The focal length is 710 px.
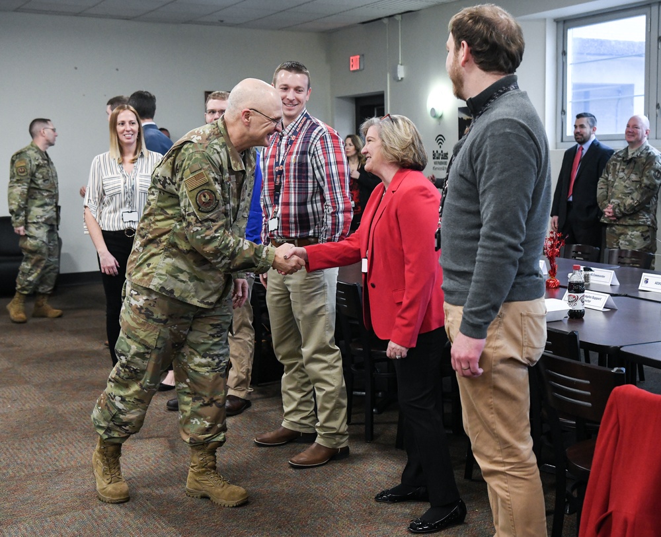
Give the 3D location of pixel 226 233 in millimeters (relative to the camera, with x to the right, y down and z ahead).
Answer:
(-380, -128, 2600)

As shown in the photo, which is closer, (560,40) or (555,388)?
(555,388)

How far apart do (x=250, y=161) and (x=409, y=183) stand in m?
0.66

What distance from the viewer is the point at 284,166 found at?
3312 millimetres

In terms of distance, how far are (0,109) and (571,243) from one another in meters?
6.88

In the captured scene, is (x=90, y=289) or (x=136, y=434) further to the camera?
(x=90, y=289)

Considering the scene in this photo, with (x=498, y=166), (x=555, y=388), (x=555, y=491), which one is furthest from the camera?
(x=555, y=491)

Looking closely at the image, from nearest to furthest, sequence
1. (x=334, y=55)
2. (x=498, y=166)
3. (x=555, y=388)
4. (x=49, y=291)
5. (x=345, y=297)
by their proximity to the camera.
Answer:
1. (x=498, y=166)
2. (x=555, y=388)
3. (x=345, y=297)
4. (x=49, y=291)
5. (x=334, y=55)

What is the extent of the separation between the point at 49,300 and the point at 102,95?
9.57 feet

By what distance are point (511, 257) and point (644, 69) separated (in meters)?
6.13

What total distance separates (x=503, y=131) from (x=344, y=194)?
157 centimetres

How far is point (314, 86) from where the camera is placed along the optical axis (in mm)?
10922

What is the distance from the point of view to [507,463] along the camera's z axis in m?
1.97

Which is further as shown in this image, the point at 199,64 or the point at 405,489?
the point at 199,64

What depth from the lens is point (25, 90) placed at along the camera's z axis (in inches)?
349

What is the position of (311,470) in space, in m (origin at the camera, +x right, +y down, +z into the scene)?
(-0.09, 0.92, 3.25)

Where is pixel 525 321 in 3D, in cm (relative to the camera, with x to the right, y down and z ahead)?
(52, 14, 189)

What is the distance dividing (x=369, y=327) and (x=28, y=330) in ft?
15.2

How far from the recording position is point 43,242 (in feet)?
23.2

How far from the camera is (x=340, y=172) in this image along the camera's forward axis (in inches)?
129

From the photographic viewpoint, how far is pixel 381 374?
12.1 feet

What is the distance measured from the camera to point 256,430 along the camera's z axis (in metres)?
3.83

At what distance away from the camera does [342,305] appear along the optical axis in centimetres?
378
